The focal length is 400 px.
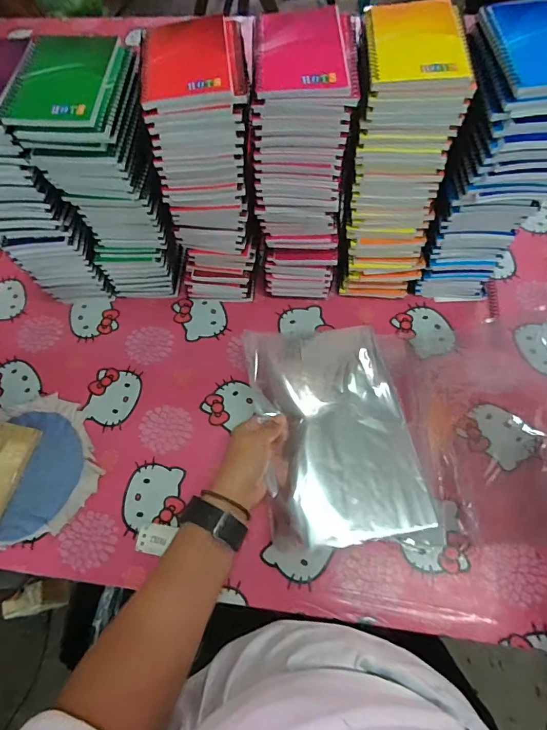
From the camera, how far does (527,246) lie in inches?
24.21

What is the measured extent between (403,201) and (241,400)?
0.307 m

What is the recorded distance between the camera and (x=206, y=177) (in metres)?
0.426

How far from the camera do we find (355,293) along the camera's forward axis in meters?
0.583

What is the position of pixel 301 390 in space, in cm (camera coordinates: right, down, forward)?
(3.5, 3.2, 50.0)

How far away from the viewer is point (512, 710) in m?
1.021

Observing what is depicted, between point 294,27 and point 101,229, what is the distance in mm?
303

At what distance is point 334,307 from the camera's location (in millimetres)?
586

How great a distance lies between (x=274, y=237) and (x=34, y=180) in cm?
26.6

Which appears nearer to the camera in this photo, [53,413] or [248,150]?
[248,150]

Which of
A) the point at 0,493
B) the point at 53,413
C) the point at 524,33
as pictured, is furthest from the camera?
the point at 53,413

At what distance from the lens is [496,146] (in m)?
0.368

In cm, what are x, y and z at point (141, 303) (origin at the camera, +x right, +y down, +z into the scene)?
(-20.0, -9.3, 60.9)

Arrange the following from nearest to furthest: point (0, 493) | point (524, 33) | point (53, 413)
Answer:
1. point (524, 33)
2. point (0, 493)
3. point (53, 413)

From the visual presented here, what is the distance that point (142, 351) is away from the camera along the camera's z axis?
22.54 inches

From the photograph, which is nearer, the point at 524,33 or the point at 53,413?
the point at 524,33

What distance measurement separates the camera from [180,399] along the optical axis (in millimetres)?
535

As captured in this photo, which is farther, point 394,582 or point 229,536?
point 394,582

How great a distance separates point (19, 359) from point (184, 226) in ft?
1.032

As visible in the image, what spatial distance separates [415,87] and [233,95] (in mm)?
158

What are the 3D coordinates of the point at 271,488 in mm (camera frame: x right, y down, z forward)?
(-3, 136, 440)

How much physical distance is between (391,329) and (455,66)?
0.980 ft

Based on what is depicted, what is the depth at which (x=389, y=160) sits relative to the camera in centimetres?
40.6
